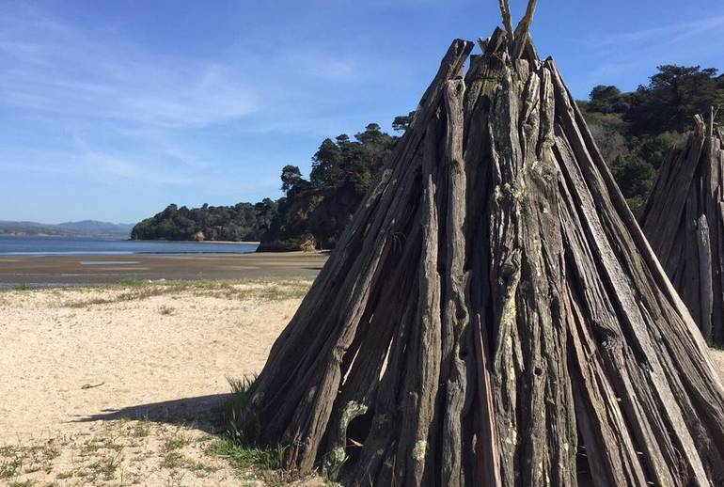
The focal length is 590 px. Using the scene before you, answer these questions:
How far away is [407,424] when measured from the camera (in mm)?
3893

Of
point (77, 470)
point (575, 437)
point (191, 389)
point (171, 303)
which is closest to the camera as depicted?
point (575, 437)

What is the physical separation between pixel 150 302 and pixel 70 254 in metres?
42.3

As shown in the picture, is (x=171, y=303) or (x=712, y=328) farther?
(x=171, y=303)

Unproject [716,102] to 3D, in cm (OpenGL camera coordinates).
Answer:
(2630, 1044, -4384)

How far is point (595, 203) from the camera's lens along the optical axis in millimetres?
4570

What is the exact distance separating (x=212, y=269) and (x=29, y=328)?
72.6ft

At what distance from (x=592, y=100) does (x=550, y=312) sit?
72.6 meters

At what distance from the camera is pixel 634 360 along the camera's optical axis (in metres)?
4.01

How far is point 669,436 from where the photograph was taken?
3.82 meters

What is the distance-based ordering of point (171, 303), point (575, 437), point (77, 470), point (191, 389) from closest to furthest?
point (575, 437) < point (77, 470) < point (191, 389) < point (171, 303)

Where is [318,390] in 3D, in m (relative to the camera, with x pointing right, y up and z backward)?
(-0.33, -1.11, -4.45)

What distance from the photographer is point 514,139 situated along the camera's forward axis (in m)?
4.37

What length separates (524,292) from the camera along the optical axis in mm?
3955

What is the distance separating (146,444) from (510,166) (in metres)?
3.75

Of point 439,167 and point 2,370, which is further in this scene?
point 2,370

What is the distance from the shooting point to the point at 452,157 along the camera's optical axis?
4.50 meters

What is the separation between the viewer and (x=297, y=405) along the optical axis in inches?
185

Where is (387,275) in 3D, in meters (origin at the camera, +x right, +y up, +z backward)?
(0.20, -0.26, -4.67)

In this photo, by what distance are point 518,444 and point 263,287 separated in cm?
1713

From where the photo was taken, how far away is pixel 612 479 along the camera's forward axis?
3.59 meters

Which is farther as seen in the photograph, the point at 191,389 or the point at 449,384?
the point at 191,389

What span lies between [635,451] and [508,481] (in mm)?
880
